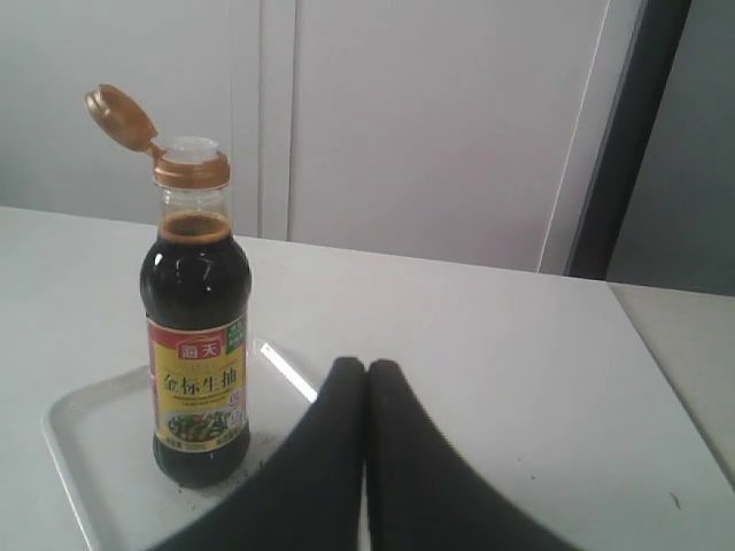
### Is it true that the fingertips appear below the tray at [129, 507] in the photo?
No.

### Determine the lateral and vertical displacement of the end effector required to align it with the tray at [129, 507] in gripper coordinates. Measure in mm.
155 mm to the left, then 221 mm down.

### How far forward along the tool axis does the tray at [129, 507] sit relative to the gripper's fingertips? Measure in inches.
About 8 in.

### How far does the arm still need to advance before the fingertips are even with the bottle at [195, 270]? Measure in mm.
About 203 mm.

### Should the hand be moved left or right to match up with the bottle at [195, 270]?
Left.

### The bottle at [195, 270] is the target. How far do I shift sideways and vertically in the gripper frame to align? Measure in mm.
96 mm to the left, then 54 mm down.

